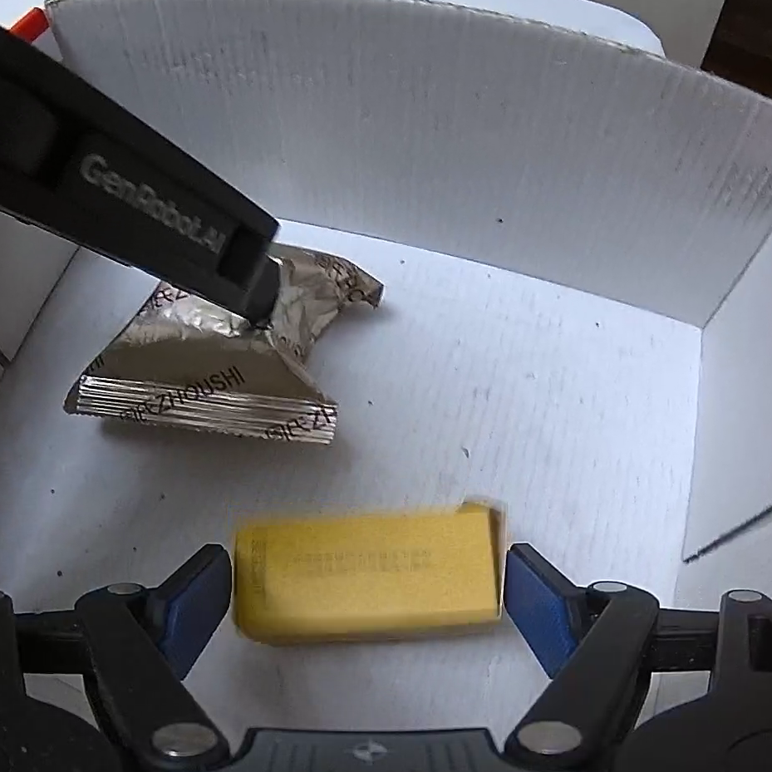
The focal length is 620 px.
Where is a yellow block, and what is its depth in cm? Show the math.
Pixel: (366, 577)
Edge pixels: (364, 512), (375, 640)
Apparent span = sqrt((375 - 364)**2 + (640 - 512)**2) = 128 px
True span ~ 3.4 cm
Distance = focal length * true span / apparent span = 620 * 3.4 / 128 = 16.5 cm
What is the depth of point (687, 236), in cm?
19.1
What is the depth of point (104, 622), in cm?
8.1
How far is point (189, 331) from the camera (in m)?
0.186
